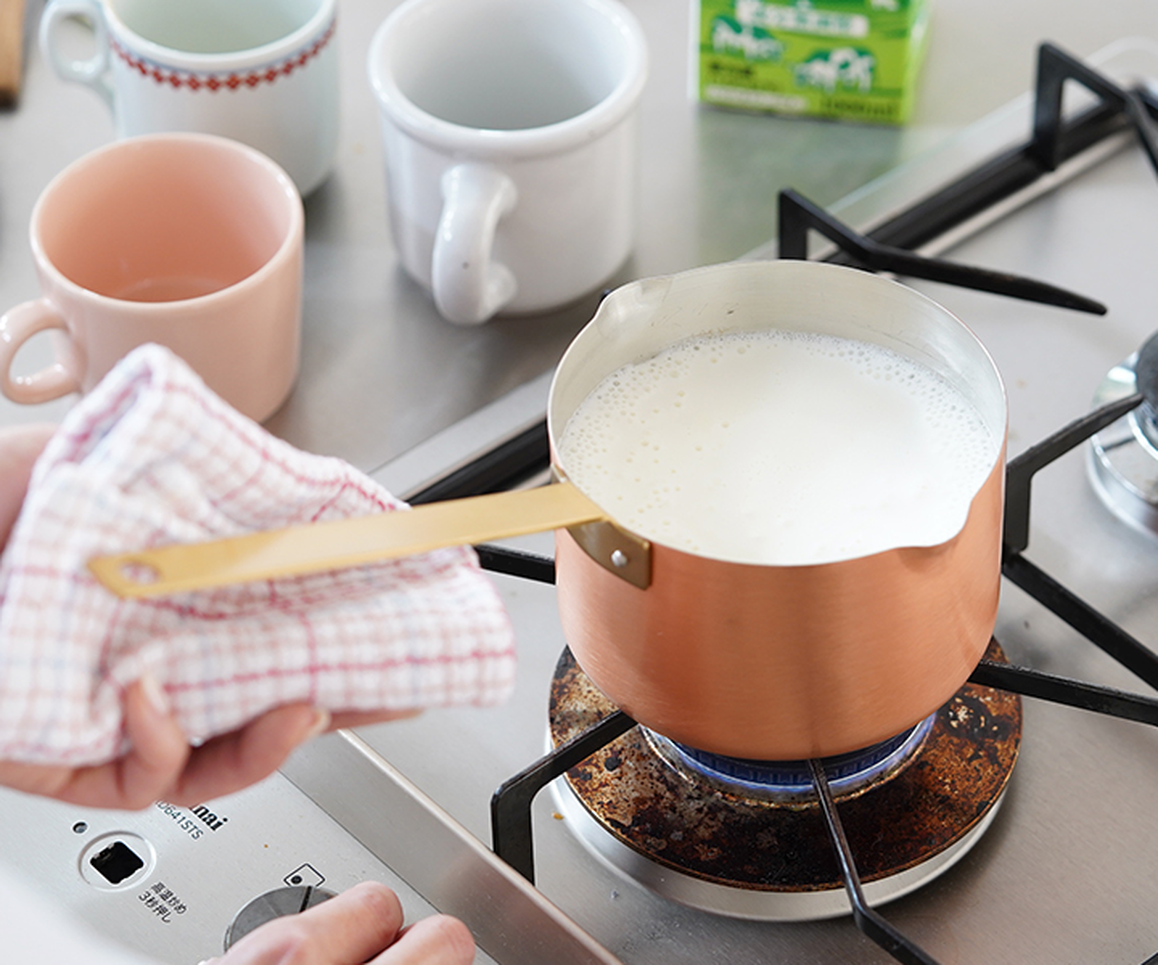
which is nearer, the white mug handle @ column 472, row 245 or the copper milk pan
copper milk pan
What is the distance between the camera and the rusty burner ring, in cm? Number only.
71.4
Give me the depth of the surface at column 110, row 418. I need it in cm. Number only.
59.0
is the surface at column 520, row 39 behind the brass pan handle @ column 344, row 541 depth-wise
(yes/no)
yes
Need depth of the surface at column 716, row 41 from the camera. I need it in cm. Number only.
101.7
